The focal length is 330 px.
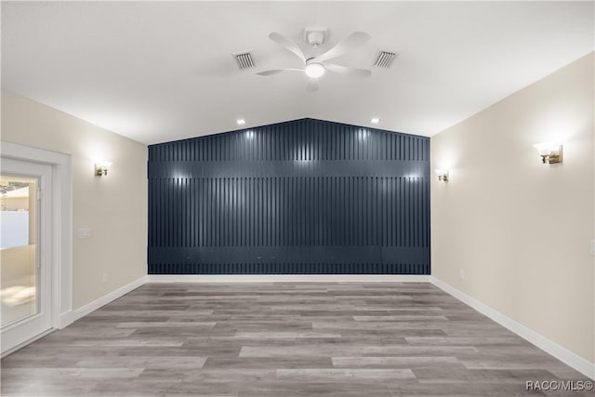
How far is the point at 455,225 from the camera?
17.2 ft

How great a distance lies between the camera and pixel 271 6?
2.55 metres

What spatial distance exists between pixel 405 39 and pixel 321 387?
10.1 feet

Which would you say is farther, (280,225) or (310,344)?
(280,225)

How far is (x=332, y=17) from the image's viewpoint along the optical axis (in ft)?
8.86

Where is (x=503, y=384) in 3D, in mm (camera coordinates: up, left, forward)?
(-1530, -1694, 2713)

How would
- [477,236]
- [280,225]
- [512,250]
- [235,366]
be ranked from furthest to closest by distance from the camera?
[280,225] → [477,236] → [512,250] → [235,366]

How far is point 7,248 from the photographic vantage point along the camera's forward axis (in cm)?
341

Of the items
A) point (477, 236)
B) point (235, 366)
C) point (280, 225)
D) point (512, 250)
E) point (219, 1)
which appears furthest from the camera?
point (280, 225)

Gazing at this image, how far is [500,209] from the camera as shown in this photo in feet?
13.3

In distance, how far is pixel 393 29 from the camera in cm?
280

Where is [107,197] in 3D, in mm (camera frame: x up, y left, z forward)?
(14, 2870, 4977)

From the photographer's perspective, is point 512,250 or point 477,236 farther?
point 477,236

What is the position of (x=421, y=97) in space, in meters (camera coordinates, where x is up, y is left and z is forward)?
(1.33, -1.63, 4.32)

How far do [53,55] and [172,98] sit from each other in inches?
57.5

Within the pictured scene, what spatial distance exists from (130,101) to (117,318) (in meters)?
2.76

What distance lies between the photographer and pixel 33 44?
2555 mm

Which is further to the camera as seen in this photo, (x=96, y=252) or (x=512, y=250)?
(x=96, y=252)

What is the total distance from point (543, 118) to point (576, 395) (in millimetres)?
2506

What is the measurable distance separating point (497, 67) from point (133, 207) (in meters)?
5.66

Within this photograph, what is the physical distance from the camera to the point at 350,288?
5.71m

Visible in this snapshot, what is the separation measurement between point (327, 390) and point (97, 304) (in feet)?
12.0

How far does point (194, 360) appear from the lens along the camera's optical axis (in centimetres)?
312
